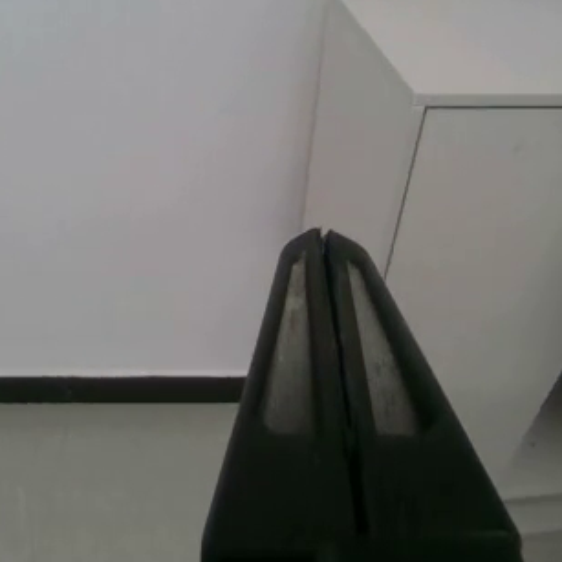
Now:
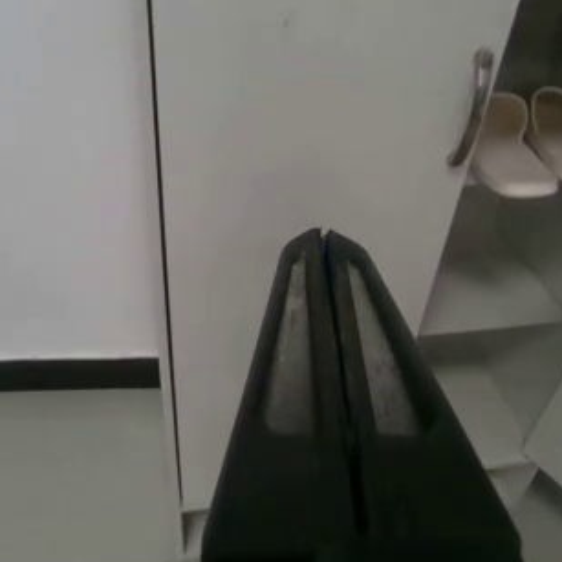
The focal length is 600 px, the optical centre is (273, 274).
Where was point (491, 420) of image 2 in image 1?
out of view
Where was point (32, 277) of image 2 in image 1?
[177, 306]
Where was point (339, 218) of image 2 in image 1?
[522, 291]
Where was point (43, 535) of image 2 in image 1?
[185, 537]
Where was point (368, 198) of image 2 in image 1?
[548, 275]
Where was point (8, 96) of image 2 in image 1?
[185, 154]
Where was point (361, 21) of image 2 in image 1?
out of view
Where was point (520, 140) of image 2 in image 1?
out of view
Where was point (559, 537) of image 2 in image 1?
out of view
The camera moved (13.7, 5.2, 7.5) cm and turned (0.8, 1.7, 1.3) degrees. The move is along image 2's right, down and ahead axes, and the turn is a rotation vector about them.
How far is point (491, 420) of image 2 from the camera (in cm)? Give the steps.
Same point in image 1: out of view, so can't triangulate
Depth ≈ 71.6 cm
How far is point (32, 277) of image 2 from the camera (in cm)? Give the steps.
Same point in image 1: (177, 306)
Lens distortion: small
Without the rotation = (177, 306) rotated by (-0.8, -1.7, -1.3) degrees = (159, 317)
Shift in x = 159 - 32 = 127 px
Pixels from centre = 159 - 273 = -114 px
Depth = (focal length × move right - pixels from centre × move ahead) / shift = (600 × 13.7 - (-114) × 7.5) / 127 = (8220 - (-855)) / 127 = 9075 / 127 = 71.5 cm
